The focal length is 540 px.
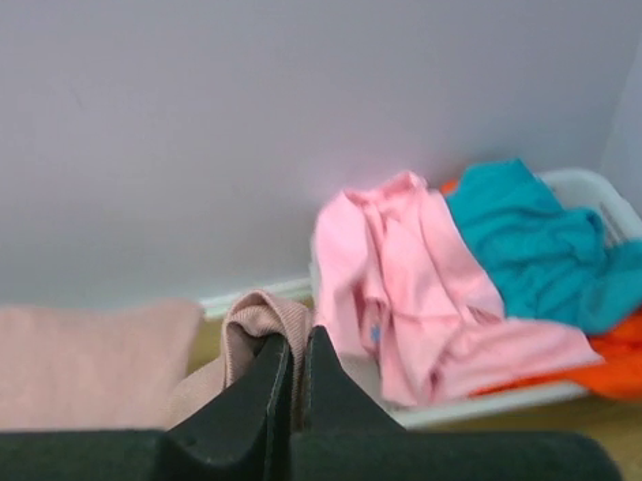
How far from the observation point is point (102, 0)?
0.431 meters

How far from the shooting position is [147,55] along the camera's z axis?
1.538 ft

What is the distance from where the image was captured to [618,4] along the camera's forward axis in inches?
19.47

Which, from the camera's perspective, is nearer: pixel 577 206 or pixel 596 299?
pixel 596 299

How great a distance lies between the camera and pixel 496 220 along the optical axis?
57.5 cm

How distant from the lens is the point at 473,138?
590 mm

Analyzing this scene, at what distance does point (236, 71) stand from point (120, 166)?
6.32 inches

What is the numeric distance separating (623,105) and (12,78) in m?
0.598

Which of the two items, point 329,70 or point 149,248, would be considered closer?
point 329,70

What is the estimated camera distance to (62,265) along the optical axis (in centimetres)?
64.0

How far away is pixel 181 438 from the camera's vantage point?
75 mm

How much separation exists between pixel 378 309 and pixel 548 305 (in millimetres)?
180

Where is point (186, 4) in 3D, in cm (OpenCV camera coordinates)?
(-11.0, -19.1, 44.3)

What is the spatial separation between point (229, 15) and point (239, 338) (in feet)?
1.266

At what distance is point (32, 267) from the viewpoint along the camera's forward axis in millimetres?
636

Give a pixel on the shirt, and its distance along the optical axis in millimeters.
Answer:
[248, 322], 135 millimeters

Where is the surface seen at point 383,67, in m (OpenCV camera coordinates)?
(0.059, -0.162, 0.510)

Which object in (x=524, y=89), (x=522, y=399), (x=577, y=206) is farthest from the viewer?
(x=577, y=206)
